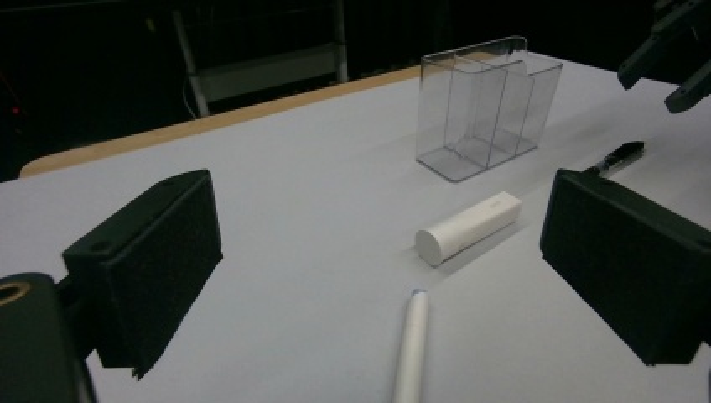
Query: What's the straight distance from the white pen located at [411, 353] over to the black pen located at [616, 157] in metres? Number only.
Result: 0.299
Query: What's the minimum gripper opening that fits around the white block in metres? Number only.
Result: 0.025
